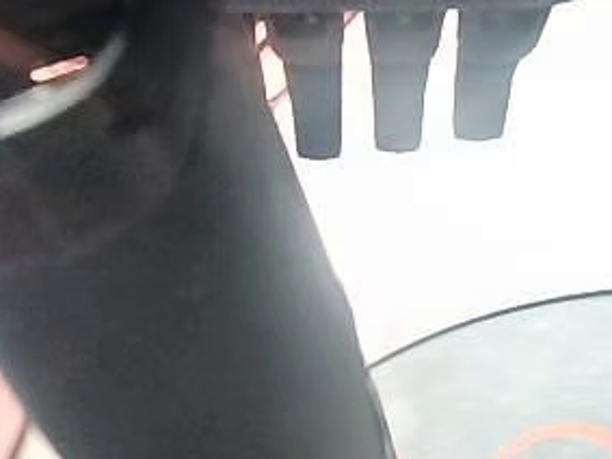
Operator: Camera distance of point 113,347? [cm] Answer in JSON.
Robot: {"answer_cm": 6.3}
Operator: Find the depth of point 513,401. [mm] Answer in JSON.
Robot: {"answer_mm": 288}
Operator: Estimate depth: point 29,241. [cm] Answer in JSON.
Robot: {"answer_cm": 5.6}
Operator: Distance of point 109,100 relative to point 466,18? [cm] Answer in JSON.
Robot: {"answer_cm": 6.3}
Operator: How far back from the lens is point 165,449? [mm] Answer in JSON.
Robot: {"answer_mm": 71}
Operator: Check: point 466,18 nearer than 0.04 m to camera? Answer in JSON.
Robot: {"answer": false}
